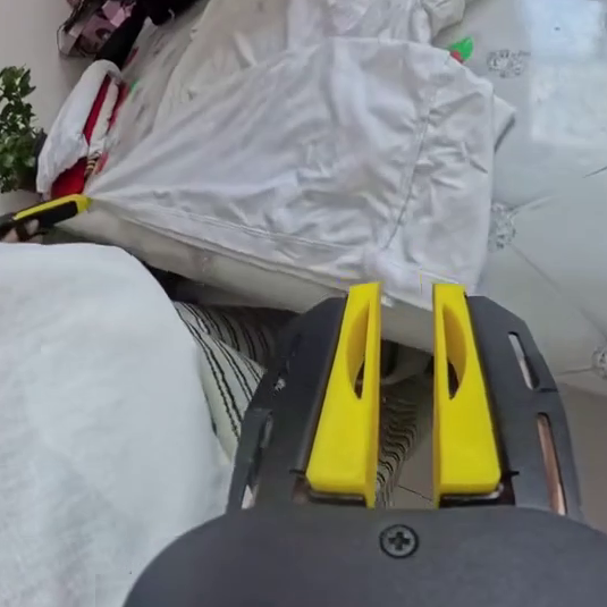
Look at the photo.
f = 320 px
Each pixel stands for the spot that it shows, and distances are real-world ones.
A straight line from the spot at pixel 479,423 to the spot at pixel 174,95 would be 0.66 meters long.
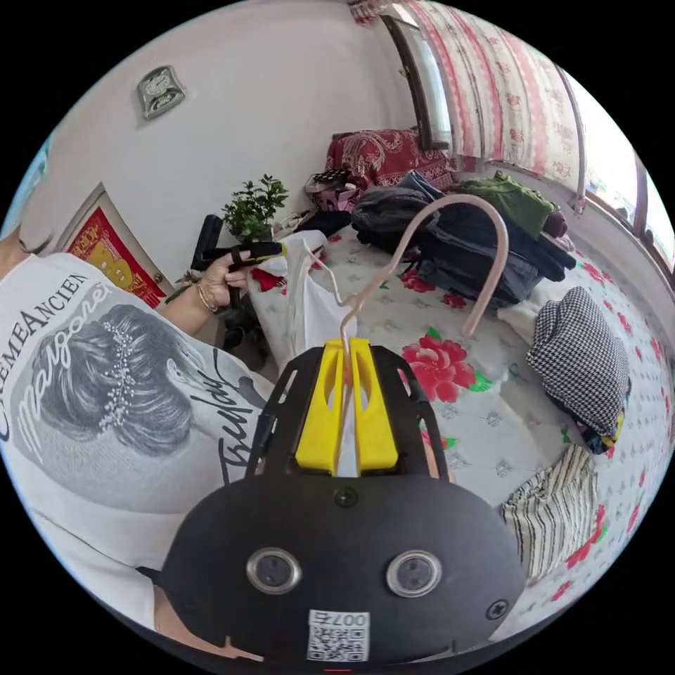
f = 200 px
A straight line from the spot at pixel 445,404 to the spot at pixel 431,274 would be 0.52 meters long.
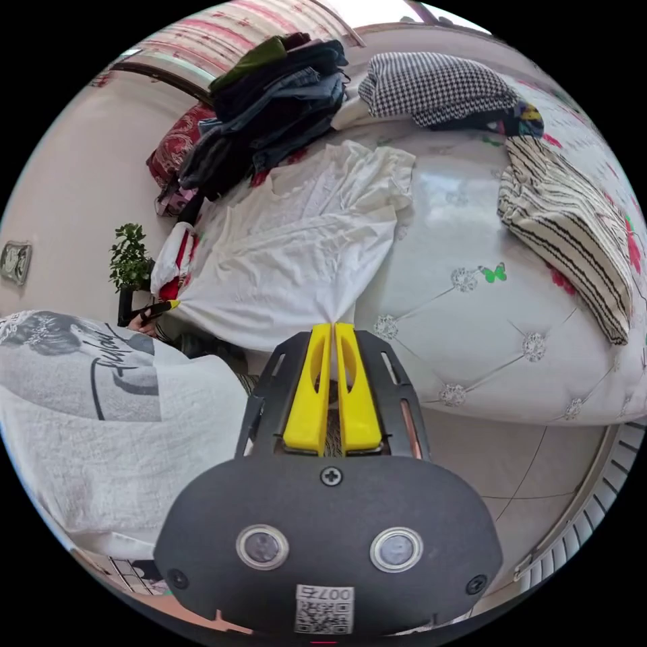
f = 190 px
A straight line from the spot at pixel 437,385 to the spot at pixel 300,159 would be 0.68 meters long.
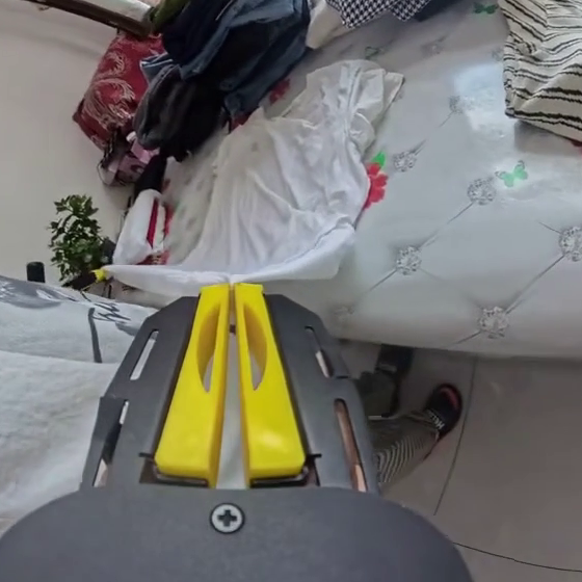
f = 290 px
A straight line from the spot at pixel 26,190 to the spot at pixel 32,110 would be 0.61 meters long.
